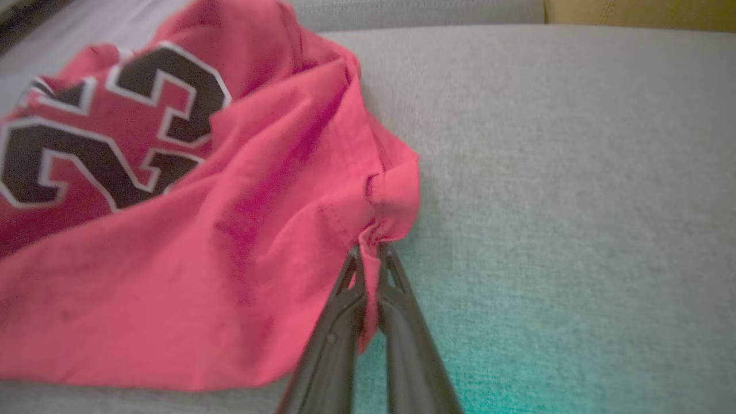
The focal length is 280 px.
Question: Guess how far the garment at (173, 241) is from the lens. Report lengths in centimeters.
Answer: 12.3 cm

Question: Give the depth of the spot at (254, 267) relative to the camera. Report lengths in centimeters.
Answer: 11.3 cm

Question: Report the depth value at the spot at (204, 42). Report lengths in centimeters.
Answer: 12.9 cm

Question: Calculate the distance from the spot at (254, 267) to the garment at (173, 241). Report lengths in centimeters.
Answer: 4.2 cm

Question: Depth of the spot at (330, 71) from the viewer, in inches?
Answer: 5.7 in

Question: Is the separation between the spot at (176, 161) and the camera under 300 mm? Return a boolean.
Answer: true

